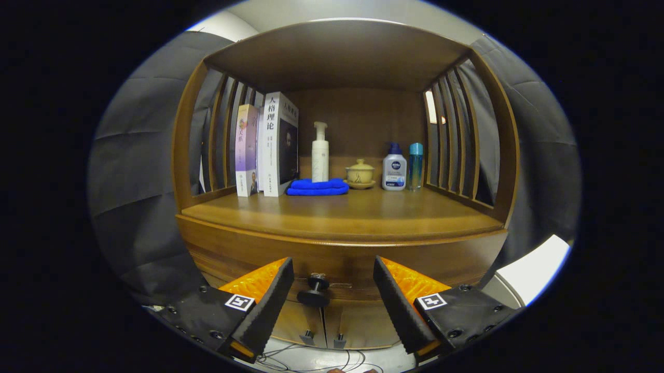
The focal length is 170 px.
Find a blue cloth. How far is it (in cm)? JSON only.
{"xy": [301, 184], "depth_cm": 35.9}
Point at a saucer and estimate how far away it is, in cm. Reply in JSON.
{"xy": [356, 185], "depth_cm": 42.0}
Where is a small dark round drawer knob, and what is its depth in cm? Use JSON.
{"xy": [317, 283], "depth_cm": 17.2}
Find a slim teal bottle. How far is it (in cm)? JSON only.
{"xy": [413, 183], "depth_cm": 41.5}
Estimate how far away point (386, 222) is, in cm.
21.2
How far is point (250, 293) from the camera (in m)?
0.077
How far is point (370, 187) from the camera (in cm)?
45.7
